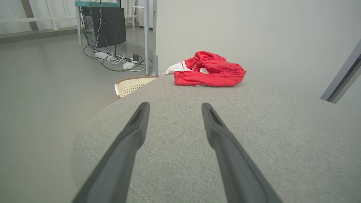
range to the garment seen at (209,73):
400 millimetres
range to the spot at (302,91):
651 millimetres
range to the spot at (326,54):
552 millimetres
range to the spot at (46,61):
1515 millimetres
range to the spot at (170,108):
295 millimetres
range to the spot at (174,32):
871 millimetres
